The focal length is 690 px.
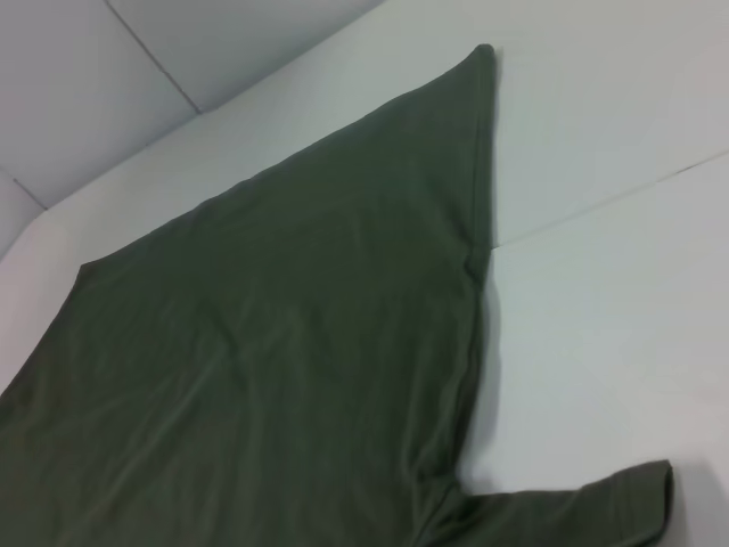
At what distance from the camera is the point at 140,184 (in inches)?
38.19

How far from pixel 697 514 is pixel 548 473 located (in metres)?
0.058

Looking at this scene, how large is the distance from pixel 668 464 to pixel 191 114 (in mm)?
945

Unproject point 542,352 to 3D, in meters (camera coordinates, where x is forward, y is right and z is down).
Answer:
(0.324, 0.080, 0.036)

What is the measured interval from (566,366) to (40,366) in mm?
557

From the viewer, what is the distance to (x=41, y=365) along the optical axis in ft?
2.249

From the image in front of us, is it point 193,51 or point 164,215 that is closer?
point 164,215

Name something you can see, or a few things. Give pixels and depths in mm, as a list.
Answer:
- tabletop (615, 199): 372 mm
- shirt (285, 341): 457 mm

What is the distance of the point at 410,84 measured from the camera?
0.655 m

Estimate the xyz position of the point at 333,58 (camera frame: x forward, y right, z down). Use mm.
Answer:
(864, -47, -271)

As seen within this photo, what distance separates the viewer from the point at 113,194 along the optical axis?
101.6 cm

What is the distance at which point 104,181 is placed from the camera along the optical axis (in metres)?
1.115

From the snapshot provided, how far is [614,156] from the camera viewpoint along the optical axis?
1.305 ft

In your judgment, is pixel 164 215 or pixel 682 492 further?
pixel 164 215

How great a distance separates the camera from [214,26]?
964 millimetres

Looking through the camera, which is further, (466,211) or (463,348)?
(466,211)

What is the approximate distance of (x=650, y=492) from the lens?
24.2 centimetres

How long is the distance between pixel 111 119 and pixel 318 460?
2.912ft
